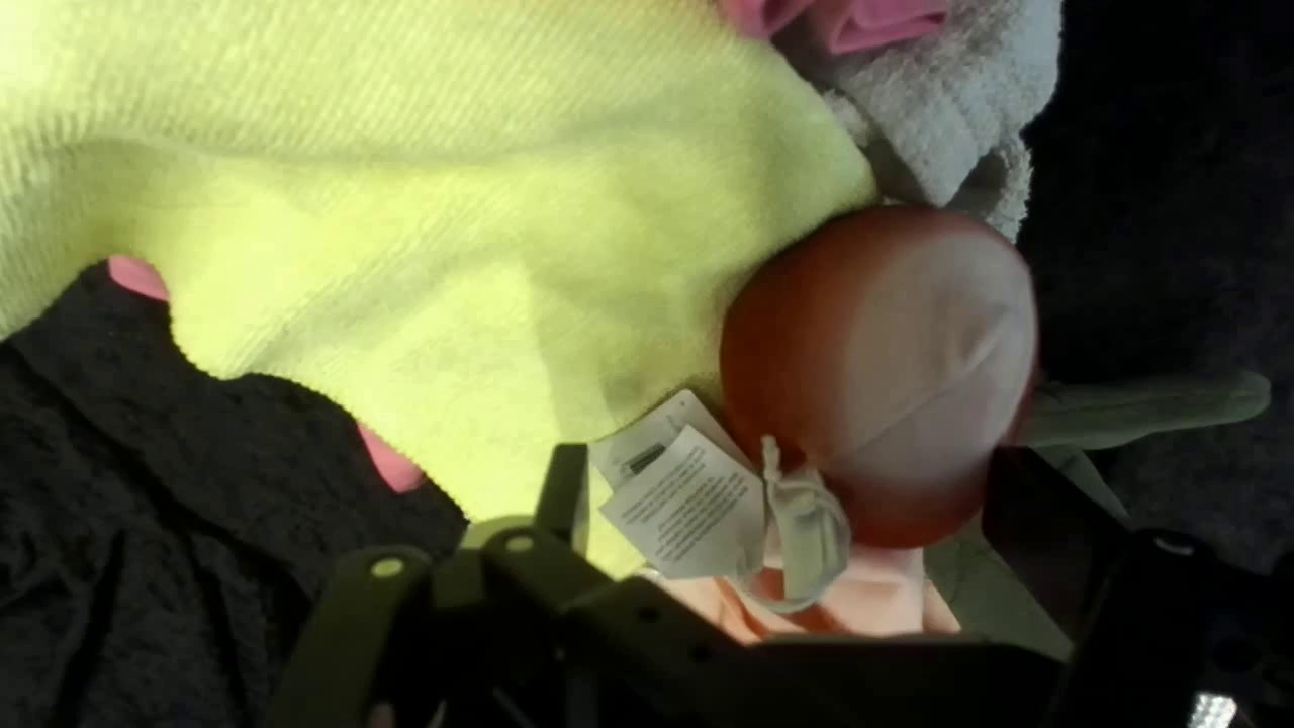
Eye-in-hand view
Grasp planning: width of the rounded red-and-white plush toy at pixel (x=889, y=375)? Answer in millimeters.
About 59 mm across.
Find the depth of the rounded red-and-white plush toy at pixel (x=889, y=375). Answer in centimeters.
It's about 14.3 cm away.
